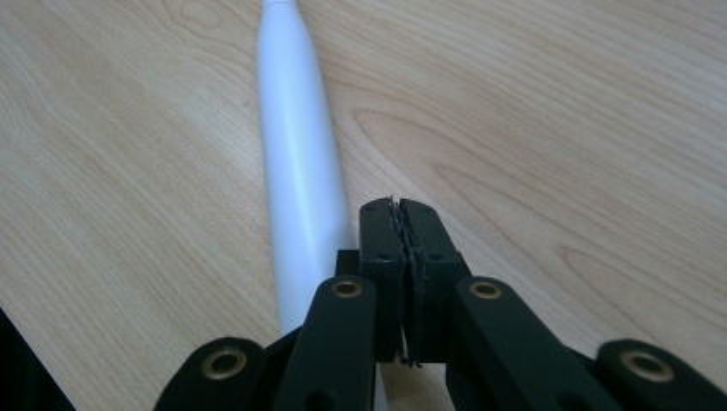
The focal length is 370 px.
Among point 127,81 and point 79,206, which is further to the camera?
point 127,81

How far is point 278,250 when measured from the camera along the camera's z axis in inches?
4.75

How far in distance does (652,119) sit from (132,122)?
20.4cm

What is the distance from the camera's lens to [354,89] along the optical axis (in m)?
0.152

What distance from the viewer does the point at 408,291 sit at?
0.079 m

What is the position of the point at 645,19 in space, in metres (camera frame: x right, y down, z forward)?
(0.122, -0.080, 0.159)

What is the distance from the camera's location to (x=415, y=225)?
0.088 metres

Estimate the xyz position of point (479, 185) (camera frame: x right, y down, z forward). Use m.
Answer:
(0.041, -0.007, 0.133)

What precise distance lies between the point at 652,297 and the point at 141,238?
0.558ft

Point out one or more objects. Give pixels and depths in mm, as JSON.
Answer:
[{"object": "toothbrush", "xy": [295, 161], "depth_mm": 127}]

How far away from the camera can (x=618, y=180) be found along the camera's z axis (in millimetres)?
131

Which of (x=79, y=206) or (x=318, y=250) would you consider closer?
(x=318, y=250)

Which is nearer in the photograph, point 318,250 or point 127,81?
point 318,250

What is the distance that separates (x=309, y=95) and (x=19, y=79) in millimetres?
136

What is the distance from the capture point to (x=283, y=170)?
12.7cm

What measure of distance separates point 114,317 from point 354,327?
103mm

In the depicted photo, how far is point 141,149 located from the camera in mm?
146

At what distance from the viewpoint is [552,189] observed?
0.429 ft
